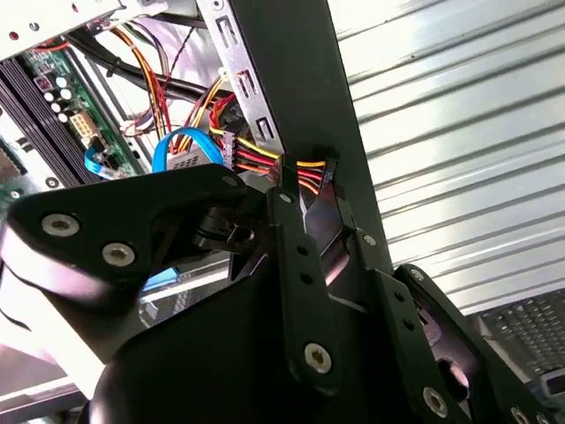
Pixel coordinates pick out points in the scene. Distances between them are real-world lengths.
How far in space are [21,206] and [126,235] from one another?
2.0cm

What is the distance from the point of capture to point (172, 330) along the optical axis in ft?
0.21

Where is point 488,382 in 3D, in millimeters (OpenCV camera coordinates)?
(51, 42, 85)

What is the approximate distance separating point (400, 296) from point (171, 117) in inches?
11.13

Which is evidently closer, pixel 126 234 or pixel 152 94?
pixel 126 234

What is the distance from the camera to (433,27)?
30.1cm

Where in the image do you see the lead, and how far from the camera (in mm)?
(310, 169), 162 mm

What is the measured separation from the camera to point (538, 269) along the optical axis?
460 mm

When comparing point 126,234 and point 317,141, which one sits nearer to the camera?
point 126,234

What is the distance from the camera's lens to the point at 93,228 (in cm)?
7.1

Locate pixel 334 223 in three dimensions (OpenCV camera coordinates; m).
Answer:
(0.020, 0.005, 0.134)

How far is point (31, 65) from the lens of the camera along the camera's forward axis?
27.9cm

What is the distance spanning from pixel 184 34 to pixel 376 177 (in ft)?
0.76

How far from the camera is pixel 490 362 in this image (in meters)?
0.09

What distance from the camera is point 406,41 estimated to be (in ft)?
1.00

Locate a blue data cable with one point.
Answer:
[160, 155]

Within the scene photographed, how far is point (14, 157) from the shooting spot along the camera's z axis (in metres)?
0.32

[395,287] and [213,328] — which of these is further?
[395,287]

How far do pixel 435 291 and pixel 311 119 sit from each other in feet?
0.30
